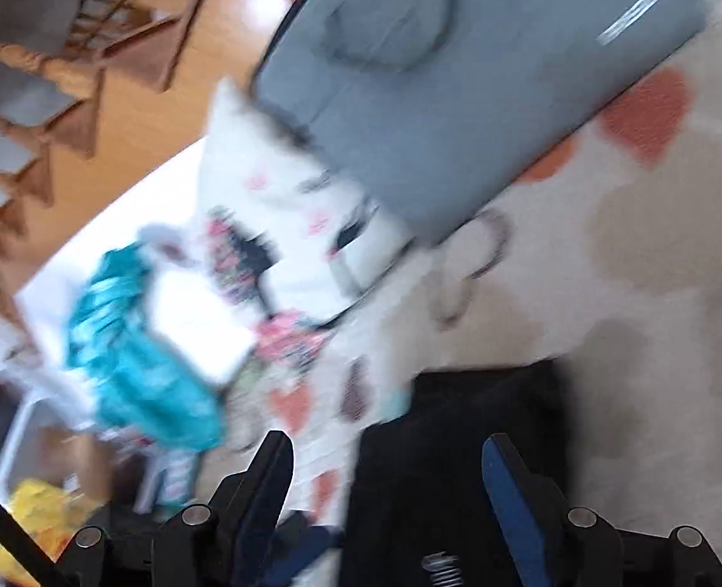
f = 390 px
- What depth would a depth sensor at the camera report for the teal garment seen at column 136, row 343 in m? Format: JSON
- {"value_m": 0.694}
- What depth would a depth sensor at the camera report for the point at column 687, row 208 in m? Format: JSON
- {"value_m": 0.151}
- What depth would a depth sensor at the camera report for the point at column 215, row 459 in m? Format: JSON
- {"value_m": 0.703}
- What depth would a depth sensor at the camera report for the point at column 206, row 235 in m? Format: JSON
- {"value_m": 0.563}
